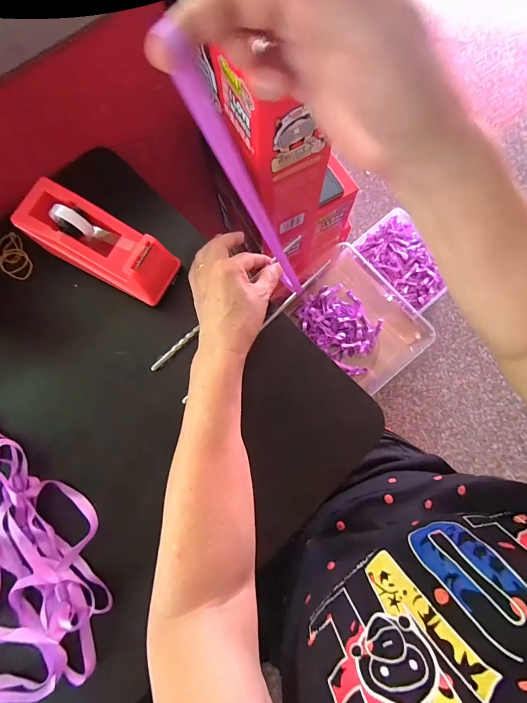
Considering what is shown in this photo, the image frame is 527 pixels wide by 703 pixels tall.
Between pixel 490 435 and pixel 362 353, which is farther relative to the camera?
pixel 490 435

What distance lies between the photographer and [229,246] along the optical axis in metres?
0.359

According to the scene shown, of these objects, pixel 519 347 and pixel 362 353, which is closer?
pixel 519 347

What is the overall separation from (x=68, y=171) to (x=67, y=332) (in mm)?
274

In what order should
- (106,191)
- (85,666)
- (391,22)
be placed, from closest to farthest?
(391,22) < (85,666) < (106,191)

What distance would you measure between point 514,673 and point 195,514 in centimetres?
21.4

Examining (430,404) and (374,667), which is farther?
(430,404)

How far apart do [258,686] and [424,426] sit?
1014 millimetres

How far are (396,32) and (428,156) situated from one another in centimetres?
5.9

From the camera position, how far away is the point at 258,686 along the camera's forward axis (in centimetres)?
22.4

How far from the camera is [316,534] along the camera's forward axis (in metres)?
0.378

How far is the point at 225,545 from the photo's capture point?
0.269 m

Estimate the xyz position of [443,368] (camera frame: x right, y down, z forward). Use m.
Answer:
(0.616, 0.059, 1.120)

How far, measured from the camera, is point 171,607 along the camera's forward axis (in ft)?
0.807

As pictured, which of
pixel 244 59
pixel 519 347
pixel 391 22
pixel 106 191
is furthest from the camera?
pixel 106 191

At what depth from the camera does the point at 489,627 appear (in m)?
0.199

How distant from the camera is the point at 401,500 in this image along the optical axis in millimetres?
379

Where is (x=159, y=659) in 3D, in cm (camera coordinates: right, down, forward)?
(-7.6, 22.5, 23.9)

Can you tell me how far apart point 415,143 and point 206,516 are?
0.933 ft

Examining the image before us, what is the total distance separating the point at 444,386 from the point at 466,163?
43.41 inches

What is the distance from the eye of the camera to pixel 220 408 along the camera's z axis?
0.288 meters

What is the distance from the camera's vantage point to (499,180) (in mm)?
181

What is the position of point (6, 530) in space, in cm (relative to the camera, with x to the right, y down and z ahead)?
(-24.5, 17.1, 31.4)
